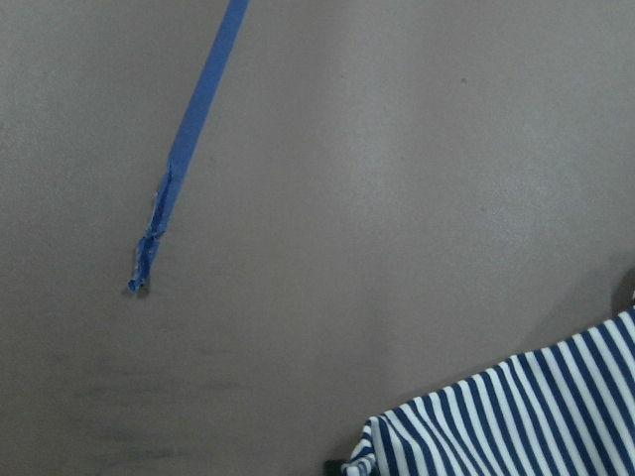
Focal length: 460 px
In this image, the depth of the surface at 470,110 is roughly 23 cm.
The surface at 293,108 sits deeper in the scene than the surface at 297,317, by 4 cm.
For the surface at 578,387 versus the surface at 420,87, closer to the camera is the surface at 578,387.
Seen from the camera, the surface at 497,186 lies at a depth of 21 cm.
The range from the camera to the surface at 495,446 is 17 cm.
